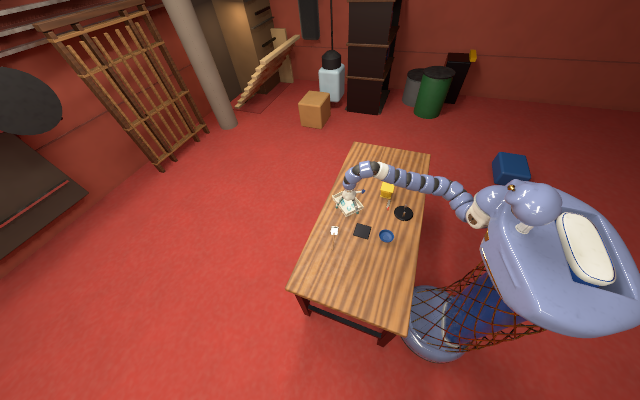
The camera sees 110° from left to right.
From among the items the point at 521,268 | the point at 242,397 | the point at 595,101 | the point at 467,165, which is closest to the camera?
the point at 521,268

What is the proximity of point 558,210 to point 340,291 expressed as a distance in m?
1.13

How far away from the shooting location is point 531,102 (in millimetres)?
4130

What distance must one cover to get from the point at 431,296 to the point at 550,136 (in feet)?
11.57

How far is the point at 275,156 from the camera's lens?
11.980 feet

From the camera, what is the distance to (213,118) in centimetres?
456.8

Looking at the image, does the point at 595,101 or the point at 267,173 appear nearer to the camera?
the point at 267,173

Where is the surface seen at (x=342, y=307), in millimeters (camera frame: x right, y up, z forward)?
(141, -673, 1413)

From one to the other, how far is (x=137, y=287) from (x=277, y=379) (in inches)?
70.09

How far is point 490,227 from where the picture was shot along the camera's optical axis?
955 mm

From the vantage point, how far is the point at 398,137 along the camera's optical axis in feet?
12.28

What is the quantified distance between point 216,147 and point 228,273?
7.898 ft

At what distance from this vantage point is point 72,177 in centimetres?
295.0

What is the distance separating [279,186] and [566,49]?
4.91 meters

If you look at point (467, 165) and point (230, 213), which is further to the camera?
point (467, 165)

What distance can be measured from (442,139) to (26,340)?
216.47 inches

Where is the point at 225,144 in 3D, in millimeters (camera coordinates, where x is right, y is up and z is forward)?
(-1660, 975, 3962)

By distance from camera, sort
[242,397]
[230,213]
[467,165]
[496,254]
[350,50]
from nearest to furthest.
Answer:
[496,254] < [242,397] < [230,213] < [467,165] < [350,50]

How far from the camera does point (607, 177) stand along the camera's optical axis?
2904 mm

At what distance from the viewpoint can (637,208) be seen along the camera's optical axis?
101.88 inches

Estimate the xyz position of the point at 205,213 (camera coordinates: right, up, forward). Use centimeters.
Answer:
(-151.8, -17.9, 299.1)

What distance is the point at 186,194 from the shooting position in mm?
3242

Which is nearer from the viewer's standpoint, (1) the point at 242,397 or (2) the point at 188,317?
(1) the point at 242,397
